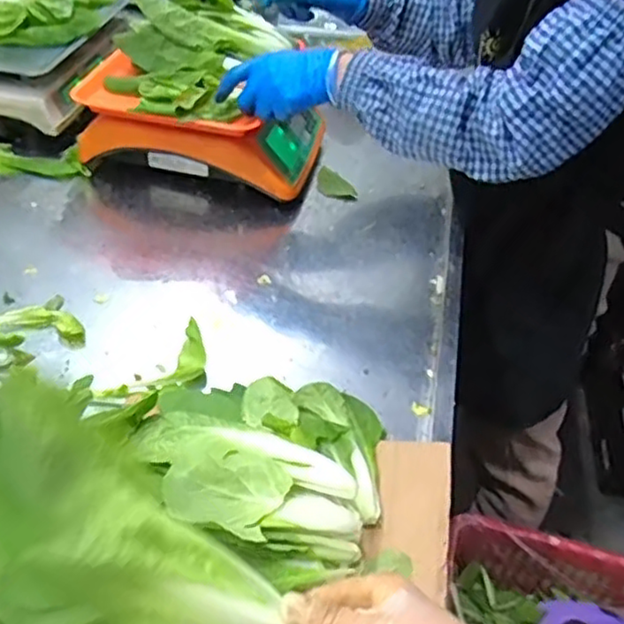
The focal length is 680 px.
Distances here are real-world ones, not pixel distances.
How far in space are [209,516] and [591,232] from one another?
0.551 m

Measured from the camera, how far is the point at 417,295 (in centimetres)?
76.1

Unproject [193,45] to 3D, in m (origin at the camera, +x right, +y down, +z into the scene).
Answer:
(-0.142, -0.317, 0.800)

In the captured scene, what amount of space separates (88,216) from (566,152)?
21.05 inches

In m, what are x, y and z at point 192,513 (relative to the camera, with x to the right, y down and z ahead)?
(-0.077, 0.129, 0.440)

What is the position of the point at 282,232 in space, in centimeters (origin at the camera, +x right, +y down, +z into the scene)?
(-3.6, -9.5, 81.7)

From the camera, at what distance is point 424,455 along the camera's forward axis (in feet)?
1.825

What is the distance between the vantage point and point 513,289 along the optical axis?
829 millimetres

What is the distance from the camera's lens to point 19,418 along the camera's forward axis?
1.088 feet

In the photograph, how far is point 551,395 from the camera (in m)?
0.941

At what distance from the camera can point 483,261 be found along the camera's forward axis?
80.6cm

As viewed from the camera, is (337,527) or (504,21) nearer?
(337,527)

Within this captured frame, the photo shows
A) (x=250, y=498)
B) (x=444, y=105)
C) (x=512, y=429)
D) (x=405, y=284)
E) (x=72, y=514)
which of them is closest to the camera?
(x=72, y=514)

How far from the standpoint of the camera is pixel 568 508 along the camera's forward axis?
1.338 meters

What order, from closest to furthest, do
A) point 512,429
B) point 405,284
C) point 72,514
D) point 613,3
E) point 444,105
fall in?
point 72,514 < point 613,3 < point 444,105 < point 405,284 < point 512,429

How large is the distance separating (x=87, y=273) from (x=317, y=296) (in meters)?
0.250

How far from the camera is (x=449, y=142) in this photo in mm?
669

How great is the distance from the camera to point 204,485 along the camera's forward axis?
0.456 metres

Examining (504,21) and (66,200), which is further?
(66,200)

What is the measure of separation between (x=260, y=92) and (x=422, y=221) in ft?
0.856

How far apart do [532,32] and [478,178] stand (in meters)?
0.143

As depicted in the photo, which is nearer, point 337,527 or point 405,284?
point 337,527

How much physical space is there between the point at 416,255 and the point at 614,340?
727 mm
